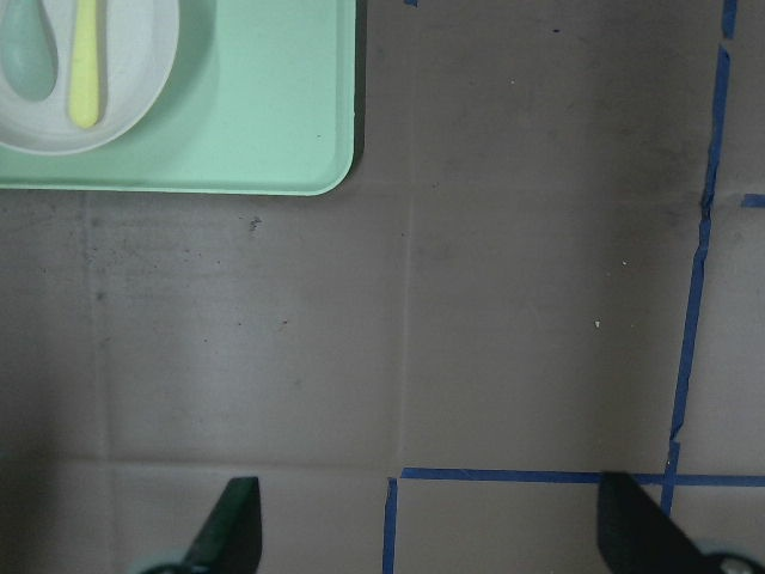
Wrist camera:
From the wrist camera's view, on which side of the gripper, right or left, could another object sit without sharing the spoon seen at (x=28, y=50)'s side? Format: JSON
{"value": "right"}
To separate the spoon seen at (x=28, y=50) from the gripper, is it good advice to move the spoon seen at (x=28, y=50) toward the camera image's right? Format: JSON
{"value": "no"}
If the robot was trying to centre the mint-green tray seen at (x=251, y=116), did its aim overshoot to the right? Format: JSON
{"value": "yes"}
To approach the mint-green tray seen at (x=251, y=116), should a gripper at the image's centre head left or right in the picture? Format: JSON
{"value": "left"}
